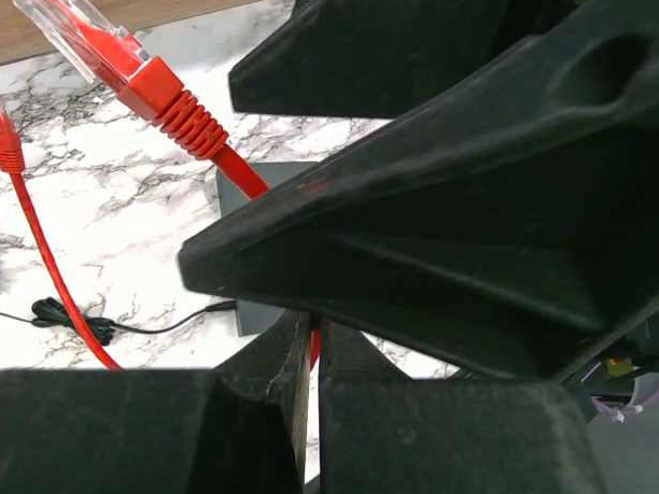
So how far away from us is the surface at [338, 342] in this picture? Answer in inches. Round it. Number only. 4
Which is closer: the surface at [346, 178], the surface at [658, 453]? surface at [346, 178]
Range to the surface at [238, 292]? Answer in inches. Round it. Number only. 3
